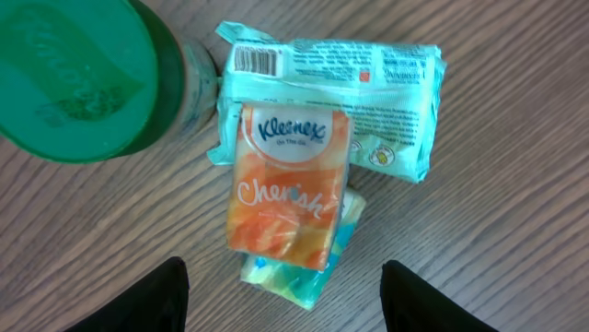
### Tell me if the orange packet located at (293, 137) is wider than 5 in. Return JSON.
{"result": false}

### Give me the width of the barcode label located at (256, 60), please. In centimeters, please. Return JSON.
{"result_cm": 1.3}

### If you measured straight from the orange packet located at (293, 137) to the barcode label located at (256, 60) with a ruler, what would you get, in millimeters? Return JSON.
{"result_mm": 52}

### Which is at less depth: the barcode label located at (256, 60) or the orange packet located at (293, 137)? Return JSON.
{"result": "orange packet"}

